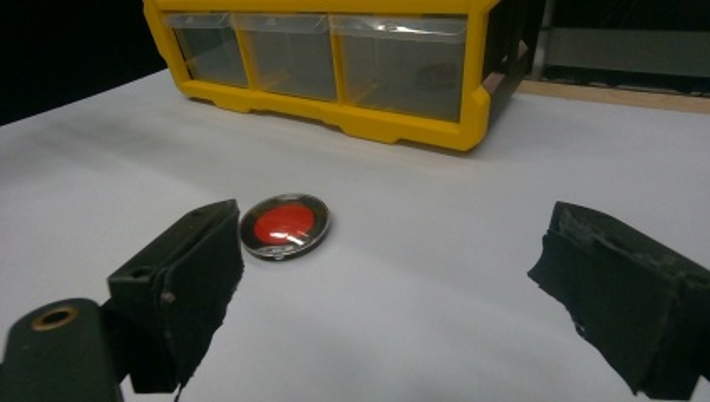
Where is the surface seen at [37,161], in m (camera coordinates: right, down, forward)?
(-0.329, -0.040, 0.375)

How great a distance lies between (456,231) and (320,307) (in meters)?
0.10

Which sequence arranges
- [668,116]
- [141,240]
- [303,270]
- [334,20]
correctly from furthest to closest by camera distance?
[668,116], [334,20], [141,240], [303,270]

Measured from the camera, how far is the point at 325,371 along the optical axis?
168mm

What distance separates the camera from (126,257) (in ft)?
0.80

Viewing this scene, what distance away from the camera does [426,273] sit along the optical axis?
20.8 cm

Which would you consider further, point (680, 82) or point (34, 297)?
point (680, 82)

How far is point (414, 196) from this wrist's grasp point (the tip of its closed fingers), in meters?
0.16

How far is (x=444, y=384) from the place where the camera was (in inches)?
6.19

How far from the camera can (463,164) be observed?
0.958ft

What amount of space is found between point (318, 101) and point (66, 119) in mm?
352

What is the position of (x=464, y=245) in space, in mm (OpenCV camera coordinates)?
(67, 28, 222)

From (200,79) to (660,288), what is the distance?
1.607 ft

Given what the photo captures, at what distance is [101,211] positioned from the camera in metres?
0.29

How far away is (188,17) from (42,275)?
0.29 meters

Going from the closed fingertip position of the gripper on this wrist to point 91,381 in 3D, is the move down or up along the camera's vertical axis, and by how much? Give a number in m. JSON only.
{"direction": "down", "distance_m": 0.017}

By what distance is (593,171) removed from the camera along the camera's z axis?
267 millimetres

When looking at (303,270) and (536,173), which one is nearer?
(303,270)

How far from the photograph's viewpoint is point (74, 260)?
0.25m

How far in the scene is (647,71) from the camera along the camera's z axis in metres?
1.19

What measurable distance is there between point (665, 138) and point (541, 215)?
6.09 inches

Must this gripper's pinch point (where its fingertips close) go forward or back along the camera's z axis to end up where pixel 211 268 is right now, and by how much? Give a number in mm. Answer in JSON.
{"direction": "back", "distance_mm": 36}

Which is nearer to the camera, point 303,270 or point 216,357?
point 216,357

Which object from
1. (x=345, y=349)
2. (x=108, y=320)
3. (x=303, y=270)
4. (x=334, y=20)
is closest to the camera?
(x=108, y=320)

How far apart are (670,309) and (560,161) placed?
250 mm

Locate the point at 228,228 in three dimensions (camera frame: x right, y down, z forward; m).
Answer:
(-0.029, 0.007, 0.084)

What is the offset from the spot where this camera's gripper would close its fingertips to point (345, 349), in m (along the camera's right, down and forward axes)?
(-0.013, 0.065, 0.063)
